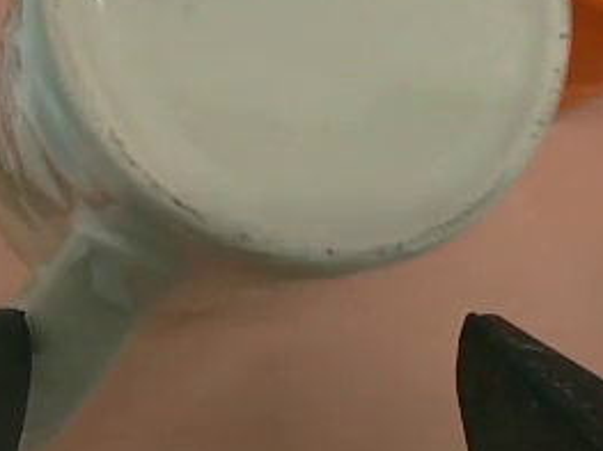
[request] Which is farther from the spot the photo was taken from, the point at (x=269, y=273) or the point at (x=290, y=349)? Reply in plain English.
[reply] Measured from the camera, the farther of the point at (x=269, y=273) and the point at (x=290, y=349) is the point at (x=290, y=349).
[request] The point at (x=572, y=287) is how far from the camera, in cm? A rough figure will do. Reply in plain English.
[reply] The distance from the camera to the point at (x=572, y=287) comes out to 29 centimetres.
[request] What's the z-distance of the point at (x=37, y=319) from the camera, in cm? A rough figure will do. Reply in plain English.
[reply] From where the picture was taken, the point at (x=37, y=319) is about 15 centimetres away.
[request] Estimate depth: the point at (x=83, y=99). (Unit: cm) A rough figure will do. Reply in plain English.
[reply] The z-distance from the camera to the point at (x=83, y=99) is 11 centimetres.
